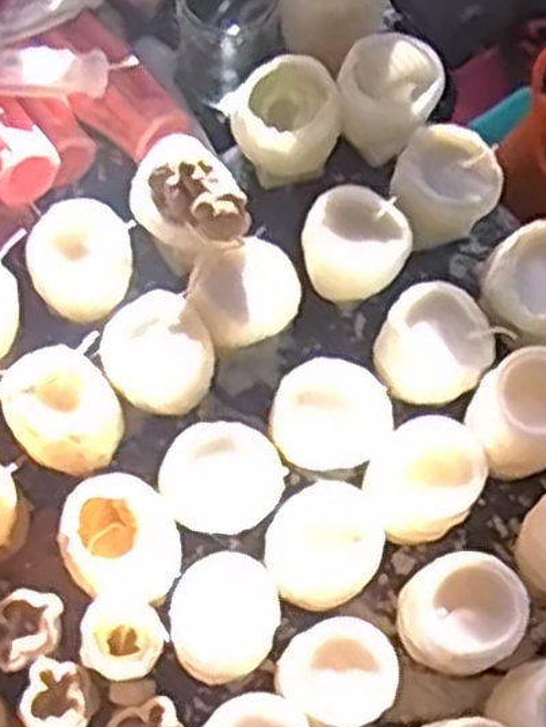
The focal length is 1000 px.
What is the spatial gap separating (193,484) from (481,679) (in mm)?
223

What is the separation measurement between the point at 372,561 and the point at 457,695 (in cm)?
12.7

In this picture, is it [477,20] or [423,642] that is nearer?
[423,642]

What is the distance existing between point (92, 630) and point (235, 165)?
38.1 cm

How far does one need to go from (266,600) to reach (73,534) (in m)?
0.12

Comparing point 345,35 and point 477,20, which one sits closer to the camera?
point 345,35

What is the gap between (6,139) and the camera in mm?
667

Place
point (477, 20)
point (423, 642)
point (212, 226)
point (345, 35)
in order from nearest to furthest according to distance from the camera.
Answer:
point (423, 642), point (212, 226), point (345, 35), point (477, 20)

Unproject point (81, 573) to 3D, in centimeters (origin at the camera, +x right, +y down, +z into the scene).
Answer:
(-11.4, 12.5, 58.2)

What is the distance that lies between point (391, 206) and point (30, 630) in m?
0.36

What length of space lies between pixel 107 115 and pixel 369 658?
439 millimetres

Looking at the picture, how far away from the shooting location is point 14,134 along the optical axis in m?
0.67

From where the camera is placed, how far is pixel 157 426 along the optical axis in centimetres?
68.3

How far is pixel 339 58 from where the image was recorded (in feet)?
2.50

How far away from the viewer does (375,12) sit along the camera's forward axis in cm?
76.1

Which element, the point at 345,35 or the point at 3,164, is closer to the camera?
the point at 3,164

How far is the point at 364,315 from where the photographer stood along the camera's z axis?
727 mm

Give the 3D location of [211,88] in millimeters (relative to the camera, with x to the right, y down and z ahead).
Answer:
(-48, -206, 791)

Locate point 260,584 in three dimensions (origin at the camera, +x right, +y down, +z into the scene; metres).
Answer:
(-0.007, 0.127, 0.568)

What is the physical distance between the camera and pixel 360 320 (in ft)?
2.39

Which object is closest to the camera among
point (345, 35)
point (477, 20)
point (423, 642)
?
point (423, 642)

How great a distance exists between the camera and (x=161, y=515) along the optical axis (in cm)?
60.9

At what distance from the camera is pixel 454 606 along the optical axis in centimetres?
55.4
